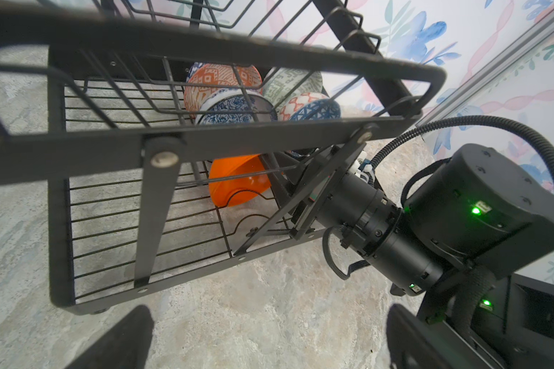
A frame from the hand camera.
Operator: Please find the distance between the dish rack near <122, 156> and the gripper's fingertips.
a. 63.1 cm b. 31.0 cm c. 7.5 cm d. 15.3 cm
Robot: c. 7.5 cm
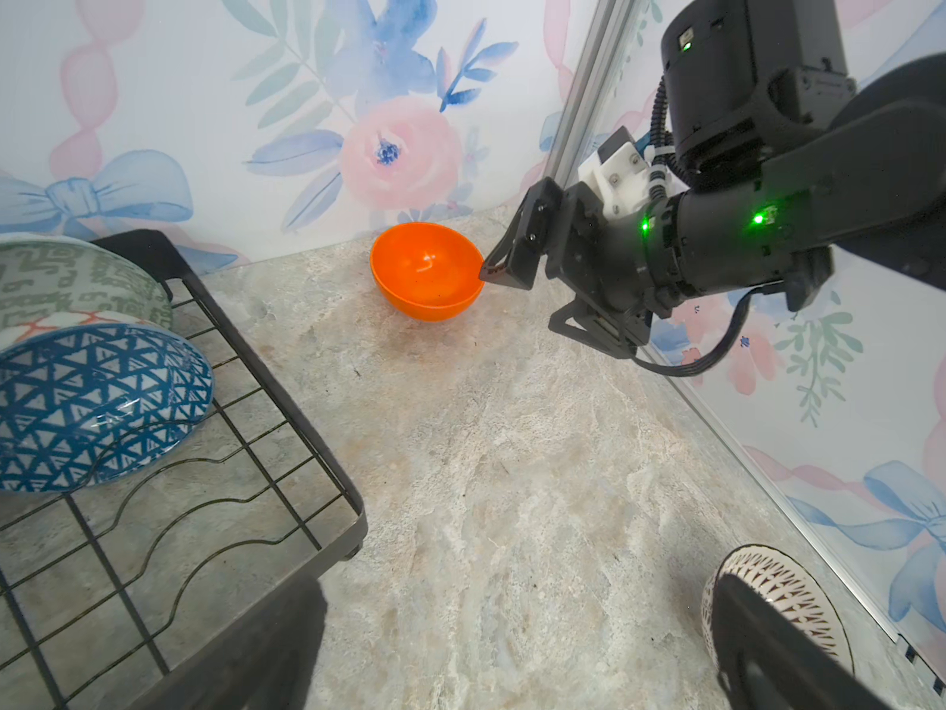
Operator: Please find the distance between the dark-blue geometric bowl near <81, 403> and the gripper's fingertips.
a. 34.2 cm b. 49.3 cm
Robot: a. 34.2 cm
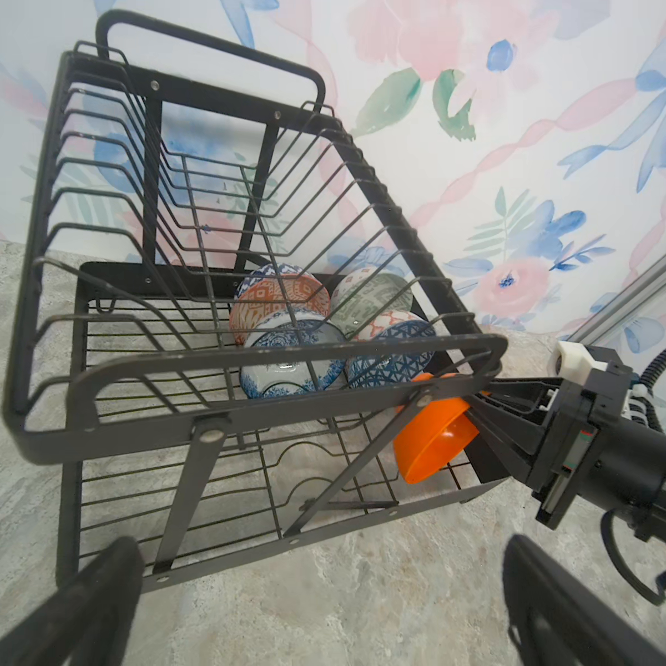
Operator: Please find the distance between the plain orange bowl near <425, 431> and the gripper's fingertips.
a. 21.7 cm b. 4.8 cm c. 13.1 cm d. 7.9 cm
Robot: a. 21.7 cm
